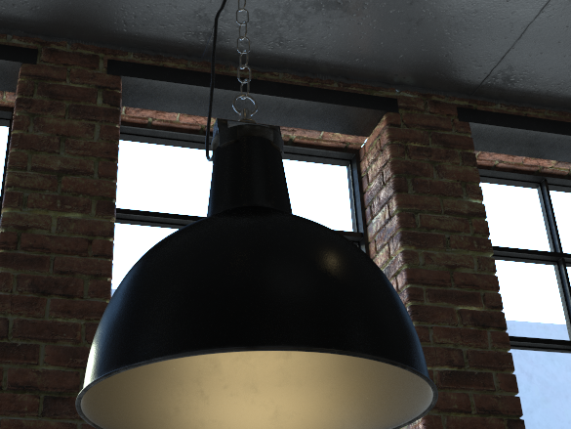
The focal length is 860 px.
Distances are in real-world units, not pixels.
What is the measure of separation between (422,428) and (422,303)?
38cm

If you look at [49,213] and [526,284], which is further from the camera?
[526,284]

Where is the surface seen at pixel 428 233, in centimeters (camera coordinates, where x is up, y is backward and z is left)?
(-6, -276, -45)

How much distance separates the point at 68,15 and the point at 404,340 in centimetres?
183

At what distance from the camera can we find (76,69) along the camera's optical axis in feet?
8.72

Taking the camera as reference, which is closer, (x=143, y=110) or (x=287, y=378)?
(x=287, y=378)

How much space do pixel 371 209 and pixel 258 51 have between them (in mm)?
669

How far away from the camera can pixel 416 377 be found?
1339 millimetres

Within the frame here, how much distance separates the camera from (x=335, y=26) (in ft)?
8.98

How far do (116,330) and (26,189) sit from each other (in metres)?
1.38

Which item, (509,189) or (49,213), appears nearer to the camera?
(49,213)

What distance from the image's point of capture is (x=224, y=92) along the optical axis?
9.20ft

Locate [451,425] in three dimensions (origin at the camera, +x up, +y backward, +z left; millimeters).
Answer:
(-595, -2465, -467)

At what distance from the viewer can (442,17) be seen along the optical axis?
8.95ft

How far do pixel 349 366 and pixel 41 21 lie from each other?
5.48 ft

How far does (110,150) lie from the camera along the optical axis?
2558mm

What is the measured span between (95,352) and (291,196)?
1.88 m

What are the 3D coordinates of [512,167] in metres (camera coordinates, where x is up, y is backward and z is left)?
(0.18, -3.33, -0.85)

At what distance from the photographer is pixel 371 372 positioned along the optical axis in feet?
4.77

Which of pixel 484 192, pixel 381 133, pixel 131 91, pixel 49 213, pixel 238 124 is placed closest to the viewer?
pixel 238 124

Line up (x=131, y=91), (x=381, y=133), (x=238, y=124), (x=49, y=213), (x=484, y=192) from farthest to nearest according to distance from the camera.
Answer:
(x=484, y=192)
(x=381, y=133)
(x=131, y=91)
(x=49, y=213)
(x=238, y=124)

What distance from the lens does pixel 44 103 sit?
257 centimetres

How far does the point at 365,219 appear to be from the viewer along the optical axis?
3020 millimetres
